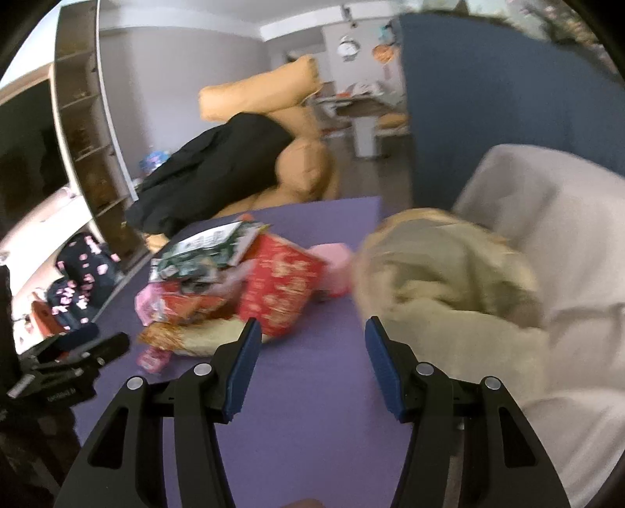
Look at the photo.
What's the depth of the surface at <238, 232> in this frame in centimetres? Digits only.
28.2
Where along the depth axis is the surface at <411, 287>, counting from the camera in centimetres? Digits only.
27.0
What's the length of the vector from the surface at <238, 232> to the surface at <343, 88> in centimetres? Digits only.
442.0
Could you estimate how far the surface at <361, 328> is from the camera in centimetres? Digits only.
22.3
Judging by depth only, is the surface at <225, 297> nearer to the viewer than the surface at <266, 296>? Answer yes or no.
No.
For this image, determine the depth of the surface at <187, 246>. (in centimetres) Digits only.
30.5
